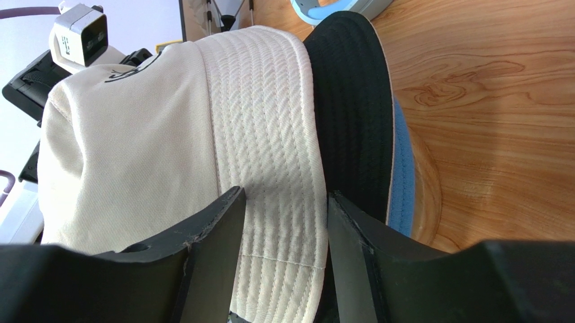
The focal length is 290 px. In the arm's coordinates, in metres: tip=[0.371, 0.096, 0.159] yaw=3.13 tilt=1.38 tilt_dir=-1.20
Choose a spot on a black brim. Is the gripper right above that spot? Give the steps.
Black brim: pixel (352, 84)
Where the gripper would land: (282, 193)
Offset right in the image: about 0.034 m
Offset up in the image: about 0.051 m
Image right, in the arm's axes = (cos(yaw), sin(yaw)) = (cos(3.13), sin(3.13)) = (-1.000, 0.012)
Image up, in the arm's axes = (-sin(yaw), cos(yaw)) = (-0.012, -1.000)
Move = offset right * image right + offset up * image up = 0.034 * (-1.000, 0.012) + 0.051 * (-0.012, -1.000) = (-0.035, -0.051) m
New position = tip + move = (0.371, 0.096) + (-0.035, -0.051) = (0.336, 0.045) m
Length of the move = sqrt((-0.035)^2 + (-0.051)^2) = 0.062 m
Lined up (within 0.02 m)? 0.062 >= 0.02, so no
